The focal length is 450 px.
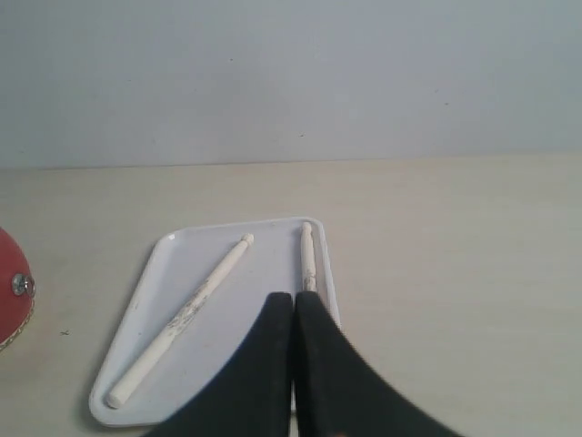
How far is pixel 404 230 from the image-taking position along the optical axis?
20.13 inches

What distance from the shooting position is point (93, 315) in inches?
17.13

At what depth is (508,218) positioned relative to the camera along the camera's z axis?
517mm

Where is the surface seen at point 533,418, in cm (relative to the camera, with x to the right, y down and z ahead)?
(16.3, 14.5, 30.2)

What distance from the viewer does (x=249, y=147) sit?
2.325 ft

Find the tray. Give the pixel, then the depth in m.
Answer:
(174,278), 0.474 m

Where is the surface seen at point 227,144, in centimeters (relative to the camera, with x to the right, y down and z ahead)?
(-9.8, -9.1, 71.2)

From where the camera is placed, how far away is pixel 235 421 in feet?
0.208

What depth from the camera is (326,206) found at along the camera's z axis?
0.578 meters

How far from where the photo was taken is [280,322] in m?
0.097

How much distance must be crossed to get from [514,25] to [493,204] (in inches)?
8.66

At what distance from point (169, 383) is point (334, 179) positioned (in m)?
0.374

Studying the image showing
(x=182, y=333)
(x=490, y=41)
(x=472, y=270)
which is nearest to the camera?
(x=182, y=333)

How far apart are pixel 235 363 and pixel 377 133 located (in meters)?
0.609

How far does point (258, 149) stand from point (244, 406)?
2.139ft

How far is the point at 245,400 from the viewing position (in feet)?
0.229

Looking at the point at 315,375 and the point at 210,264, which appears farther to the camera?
the point at 210,264

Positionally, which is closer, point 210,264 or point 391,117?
point 210,264
